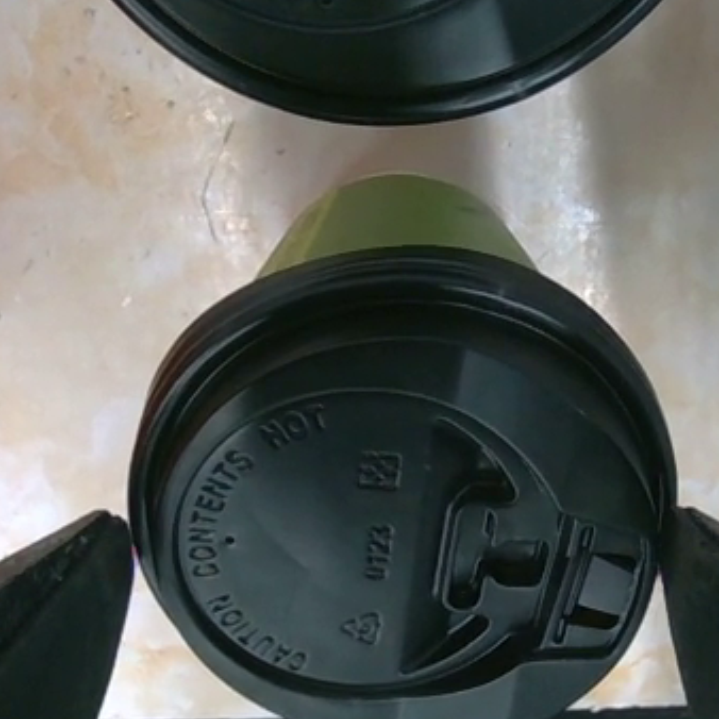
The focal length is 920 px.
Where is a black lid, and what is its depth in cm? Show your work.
Location: (403, 469)
Endpoints: (132, 495), (673, 495)
Apparent span = 673 - 132 = 541 px
Real span ≈ 8.4 cm
Depth = focal length × real span / apparent span = 920 × 8.4 / 541 = 14.3 cm
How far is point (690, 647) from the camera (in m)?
0.134
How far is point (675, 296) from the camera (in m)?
0.252
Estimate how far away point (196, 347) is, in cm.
13.5
